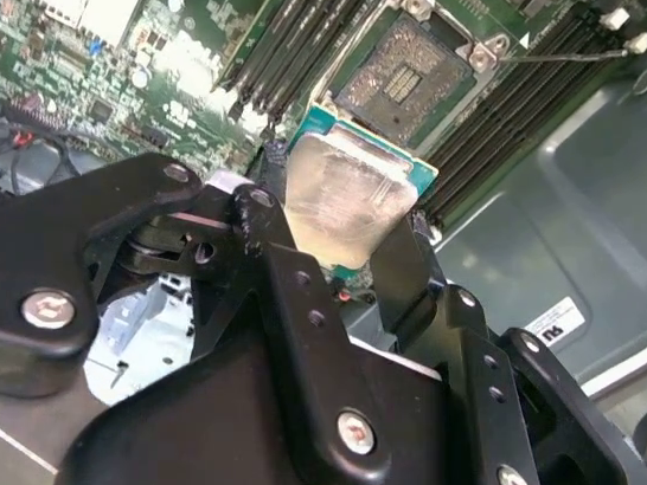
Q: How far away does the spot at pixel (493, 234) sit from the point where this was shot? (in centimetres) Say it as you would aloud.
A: Twenty-eight centimetres
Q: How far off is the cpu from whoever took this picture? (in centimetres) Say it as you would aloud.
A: Fifteen centimetres
